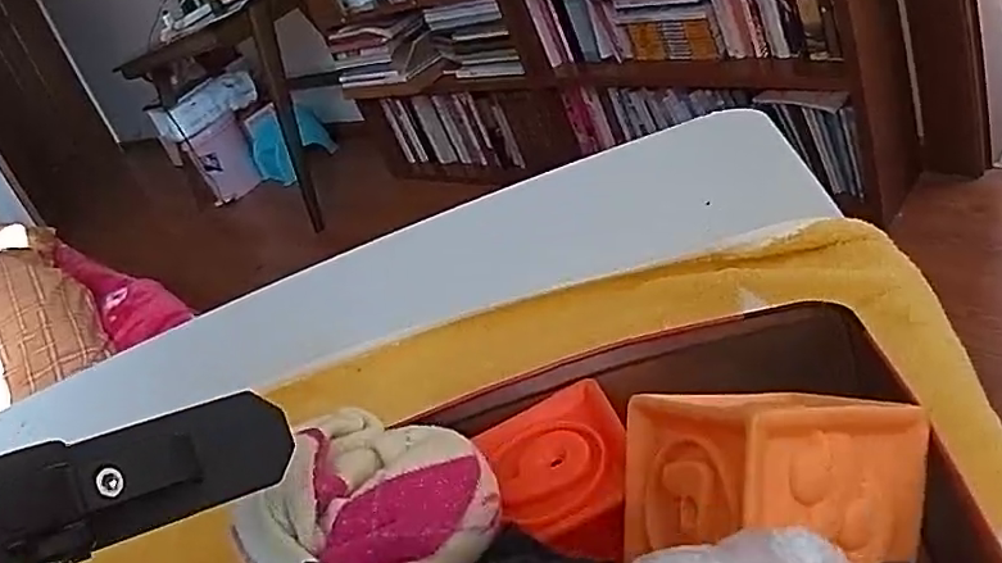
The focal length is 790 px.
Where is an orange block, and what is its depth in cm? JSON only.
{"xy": [716, 470], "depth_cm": 16.6}
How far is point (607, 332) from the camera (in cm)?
34.2
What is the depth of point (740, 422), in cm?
15.9
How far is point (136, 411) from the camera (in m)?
0.483
